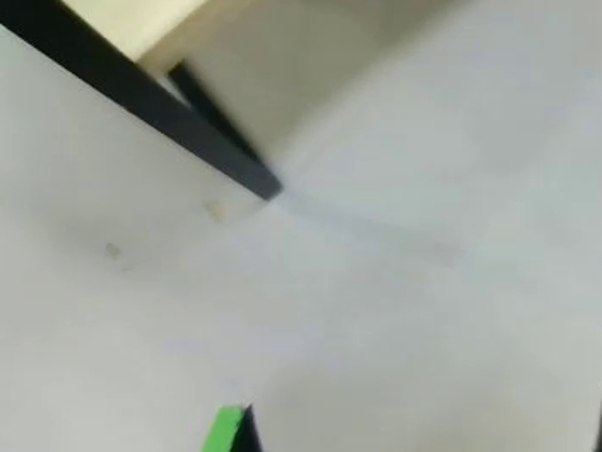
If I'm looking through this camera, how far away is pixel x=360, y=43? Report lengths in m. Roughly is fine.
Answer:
0.31 meters.
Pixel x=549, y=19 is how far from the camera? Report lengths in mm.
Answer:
294 millimeters.
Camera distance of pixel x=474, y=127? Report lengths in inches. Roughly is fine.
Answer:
12 inches.
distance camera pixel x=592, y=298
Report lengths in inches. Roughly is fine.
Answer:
11 inches.
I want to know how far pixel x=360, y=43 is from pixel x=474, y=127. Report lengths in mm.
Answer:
75 millimeters.
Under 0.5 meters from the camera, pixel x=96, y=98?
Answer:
Yes.
